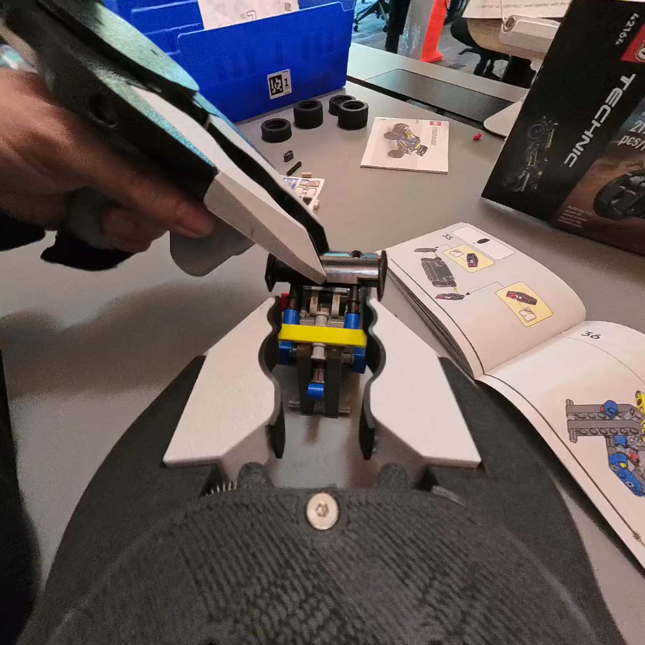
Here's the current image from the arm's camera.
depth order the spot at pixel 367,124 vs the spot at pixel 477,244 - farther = spot at pixel 367,124
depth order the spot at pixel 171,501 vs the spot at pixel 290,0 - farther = spot at pixel 290,0
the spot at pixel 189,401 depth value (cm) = 8
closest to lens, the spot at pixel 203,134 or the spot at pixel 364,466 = spot at pixel 203,134
